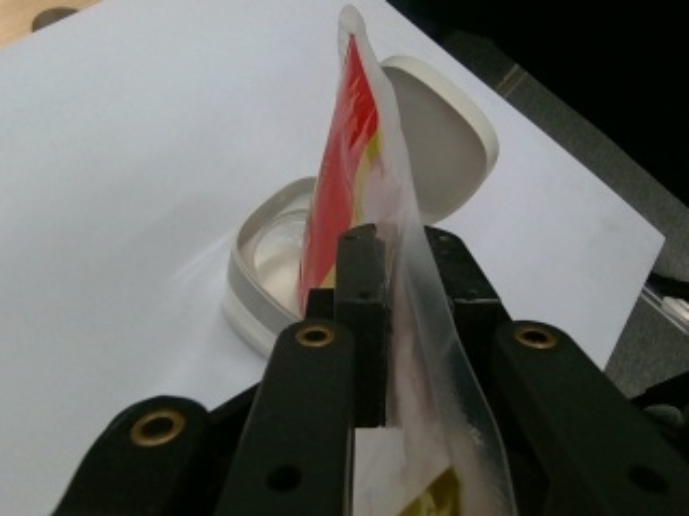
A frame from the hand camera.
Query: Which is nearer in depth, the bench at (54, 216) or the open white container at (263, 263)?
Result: Pretty sure it's the open white container.
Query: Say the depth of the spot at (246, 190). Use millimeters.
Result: Estimated at 348 millimeters.
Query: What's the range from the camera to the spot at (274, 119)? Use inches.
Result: Roughly 14.9 inches.
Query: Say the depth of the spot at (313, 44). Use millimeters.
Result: About 419 millimeters from the camera.
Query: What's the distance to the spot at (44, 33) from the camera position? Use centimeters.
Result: Looks like 35.3 centimeters.
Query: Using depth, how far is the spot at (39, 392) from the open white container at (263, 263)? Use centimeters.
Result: Somewhere around 15.3 centimeters.
